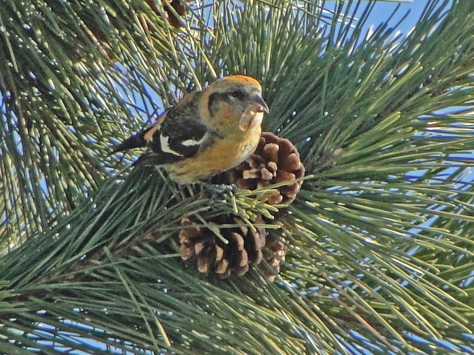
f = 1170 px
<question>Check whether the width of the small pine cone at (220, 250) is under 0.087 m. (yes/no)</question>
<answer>Yes</answer>
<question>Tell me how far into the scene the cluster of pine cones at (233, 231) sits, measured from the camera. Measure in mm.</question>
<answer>~775 mm</answer>
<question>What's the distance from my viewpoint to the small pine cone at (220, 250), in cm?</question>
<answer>~76.7 cm</answer>
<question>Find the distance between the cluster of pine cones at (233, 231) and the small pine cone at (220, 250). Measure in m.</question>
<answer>~0.016 m</answer>
